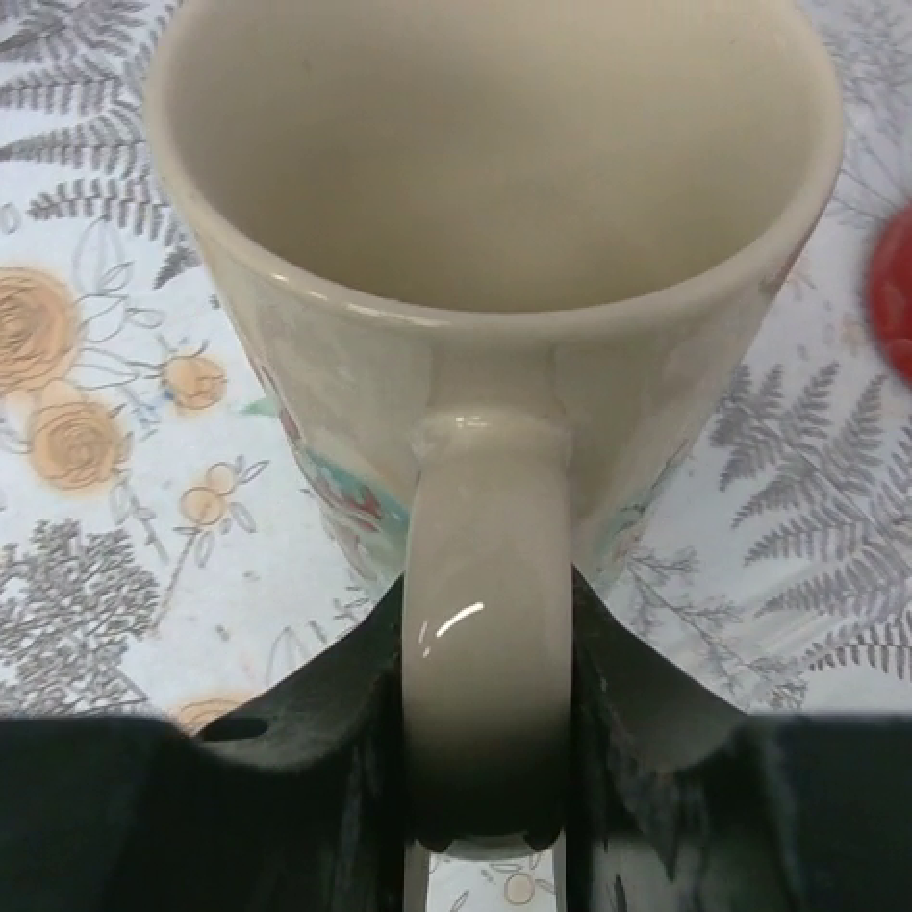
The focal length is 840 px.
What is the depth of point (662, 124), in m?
0.135
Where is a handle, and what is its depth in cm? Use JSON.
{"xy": [485, 572], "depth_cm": 9.2}
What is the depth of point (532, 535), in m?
0.095
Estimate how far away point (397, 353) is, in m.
0.095
